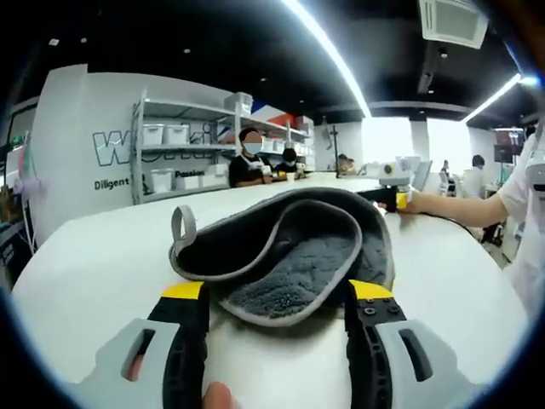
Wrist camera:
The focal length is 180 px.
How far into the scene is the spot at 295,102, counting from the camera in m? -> 4.34 m from the camera.
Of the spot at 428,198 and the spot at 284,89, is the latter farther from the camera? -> yes
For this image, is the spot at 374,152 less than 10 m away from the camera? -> yes
